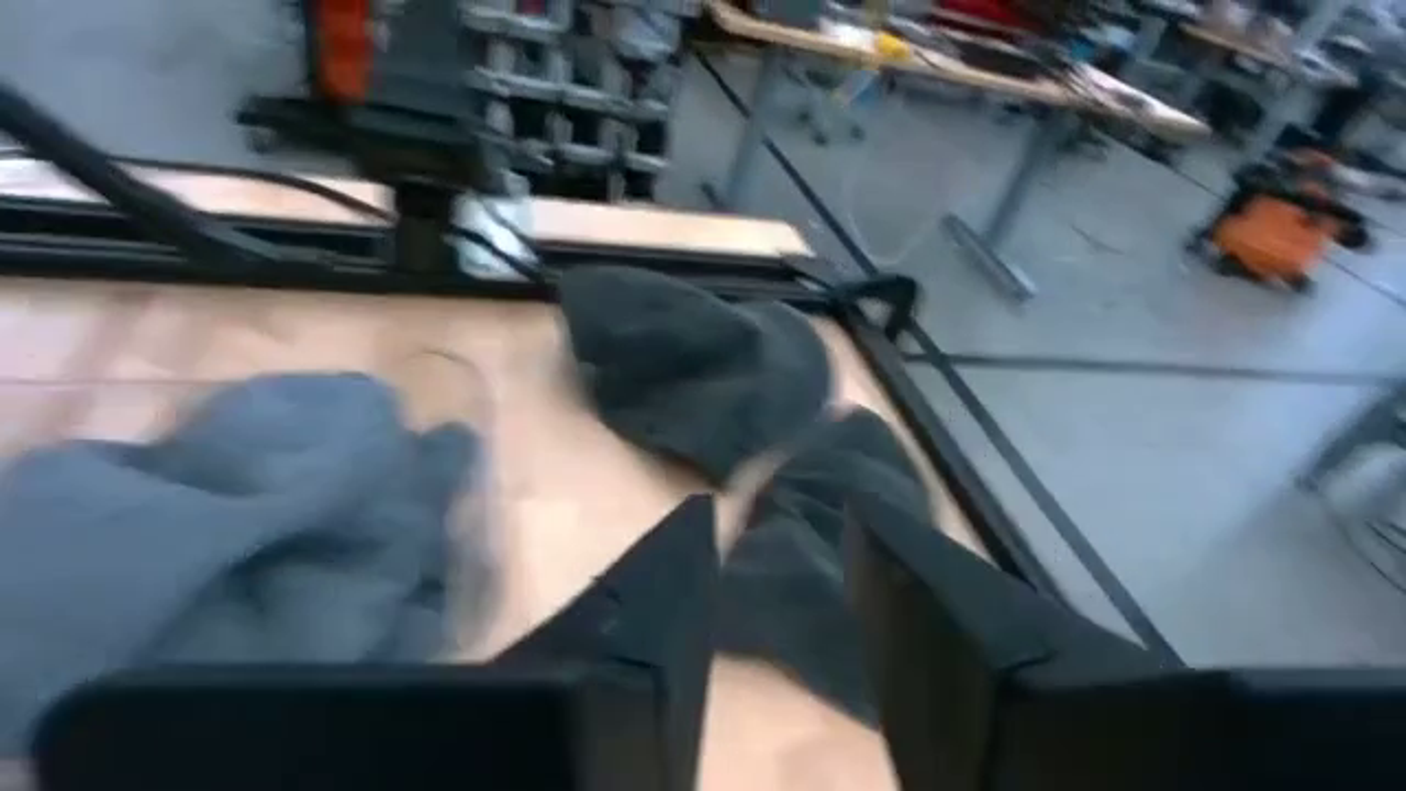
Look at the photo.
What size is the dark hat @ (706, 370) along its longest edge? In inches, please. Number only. 7.0
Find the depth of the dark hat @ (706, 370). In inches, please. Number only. 19.1
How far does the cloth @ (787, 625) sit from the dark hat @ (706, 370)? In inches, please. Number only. 7.5
